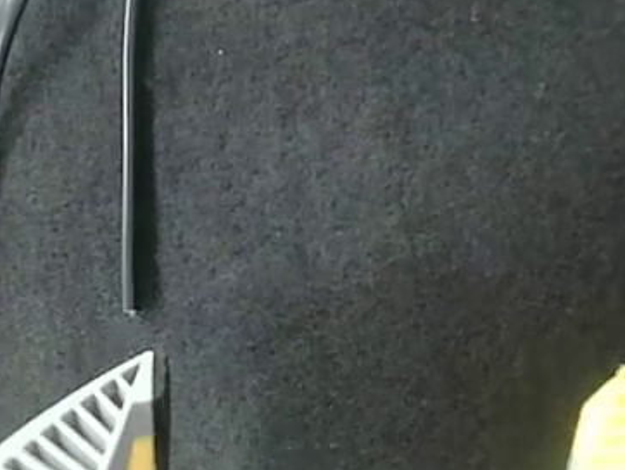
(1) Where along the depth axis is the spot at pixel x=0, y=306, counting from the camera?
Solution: 14.9 cm
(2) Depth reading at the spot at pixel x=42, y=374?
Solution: 14.7 cm
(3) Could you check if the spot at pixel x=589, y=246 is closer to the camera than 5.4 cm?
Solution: no
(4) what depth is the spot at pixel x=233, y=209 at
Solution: 14.3 cm
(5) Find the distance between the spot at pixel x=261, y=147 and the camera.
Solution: 14.3 cm
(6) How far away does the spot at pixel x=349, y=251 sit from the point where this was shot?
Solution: 13.9 cm
